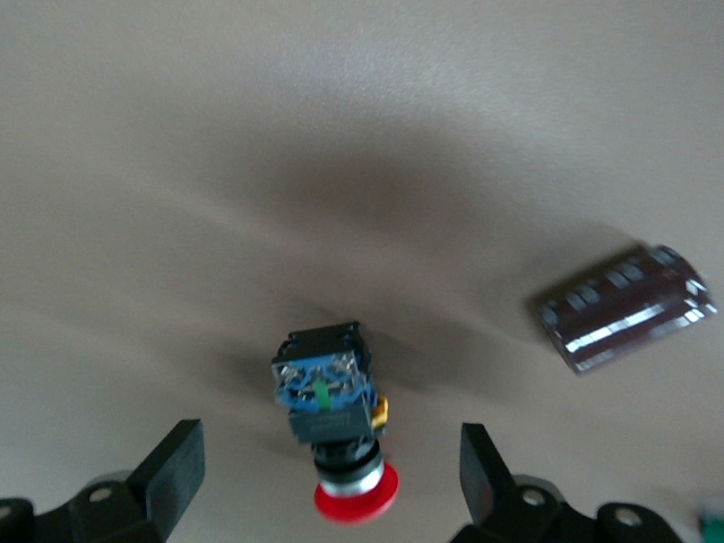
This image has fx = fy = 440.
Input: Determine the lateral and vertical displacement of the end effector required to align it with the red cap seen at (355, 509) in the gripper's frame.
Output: Right by 0.7 cm, down by 4.3 cm
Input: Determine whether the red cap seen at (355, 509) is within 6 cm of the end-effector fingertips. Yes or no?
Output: Yes
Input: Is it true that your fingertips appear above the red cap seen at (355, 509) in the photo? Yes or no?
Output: Yes
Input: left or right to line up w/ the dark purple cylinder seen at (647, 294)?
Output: Right
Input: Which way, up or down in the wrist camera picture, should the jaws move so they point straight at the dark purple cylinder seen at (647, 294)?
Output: Up
